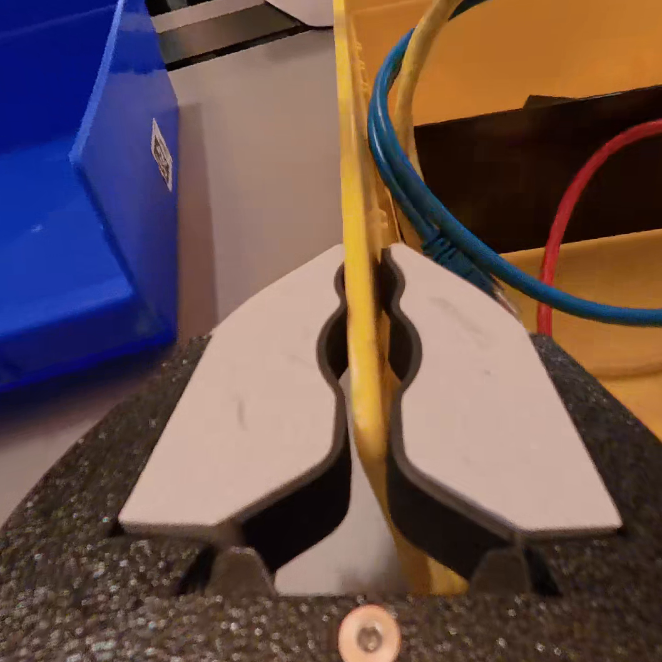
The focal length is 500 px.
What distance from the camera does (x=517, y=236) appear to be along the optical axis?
0.741 ft

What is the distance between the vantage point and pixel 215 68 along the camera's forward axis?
0.457 m

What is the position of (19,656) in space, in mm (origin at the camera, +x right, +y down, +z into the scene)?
(-31, 33, 57)

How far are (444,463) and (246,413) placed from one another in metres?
0.031

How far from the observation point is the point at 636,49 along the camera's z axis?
0.277m

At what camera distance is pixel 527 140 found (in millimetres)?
193

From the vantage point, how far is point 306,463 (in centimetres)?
7.2

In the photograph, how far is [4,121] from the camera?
0.409 m

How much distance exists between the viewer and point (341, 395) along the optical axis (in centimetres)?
8.2

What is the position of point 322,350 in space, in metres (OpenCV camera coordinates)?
(-0.001, 0.003, 0.092)

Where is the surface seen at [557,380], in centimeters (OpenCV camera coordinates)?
(3.8, 0.8, 8.2)

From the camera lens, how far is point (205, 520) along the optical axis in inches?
2.65

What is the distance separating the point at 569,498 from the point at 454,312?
1.66 inches

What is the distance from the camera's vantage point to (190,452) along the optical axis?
7.6 cm

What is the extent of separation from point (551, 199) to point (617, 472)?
174mm
